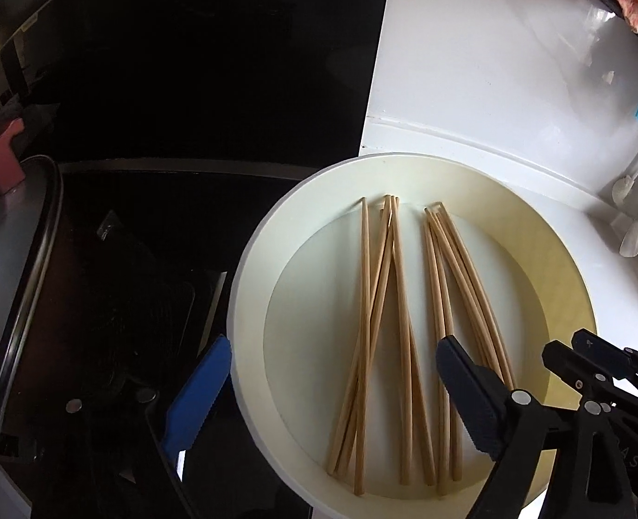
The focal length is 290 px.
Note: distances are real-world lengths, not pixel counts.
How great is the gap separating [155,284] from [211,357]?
126 millimetres

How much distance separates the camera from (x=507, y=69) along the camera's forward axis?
22.3 cm

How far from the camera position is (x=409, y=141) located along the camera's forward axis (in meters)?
0.34

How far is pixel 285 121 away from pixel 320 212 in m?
0.11

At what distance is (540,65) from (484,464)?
0.41 meters

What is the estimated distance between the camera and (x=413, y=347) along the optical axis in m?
0.20

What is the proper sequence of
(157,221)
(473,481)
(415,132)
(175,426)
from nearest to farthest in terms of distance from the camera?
(175,426) < (473,481) < (157,221) < (415,132)

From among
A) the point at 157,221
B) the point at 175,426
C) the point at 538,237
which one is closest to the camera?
the point at 175,426

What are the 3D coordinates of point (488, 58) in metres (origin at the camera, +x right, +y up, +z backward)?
(0.188, 0.230, -0.220)

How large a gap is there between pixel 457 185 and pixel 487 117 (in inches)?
5.84

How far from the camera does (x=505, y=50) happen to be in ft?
0.67

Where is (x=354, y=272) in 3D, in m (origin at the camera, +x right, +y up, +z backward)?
(0.029, -0.010, -0.230)

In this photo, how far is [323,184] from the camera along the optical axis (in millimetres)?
214

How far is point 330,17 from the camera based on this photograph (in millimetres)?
166

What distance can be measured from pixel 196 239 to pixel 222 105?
0.460 feet

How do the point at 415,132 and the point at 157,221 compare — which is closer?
the point at 157,221

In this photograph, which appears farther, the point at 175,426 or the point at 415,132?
the point at 415,132

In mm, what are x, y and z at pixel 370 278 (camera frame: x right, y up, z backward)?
(41, -15, -222)

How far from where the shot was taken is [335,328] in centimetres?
20.5

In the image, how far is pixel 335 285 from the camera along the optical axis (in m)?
0.22

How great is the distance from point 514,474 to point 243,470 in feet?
0.65

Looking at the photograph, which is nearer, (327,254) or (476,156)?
(327,254)

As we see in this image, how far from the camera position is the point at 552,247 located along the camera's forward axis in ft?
0.66
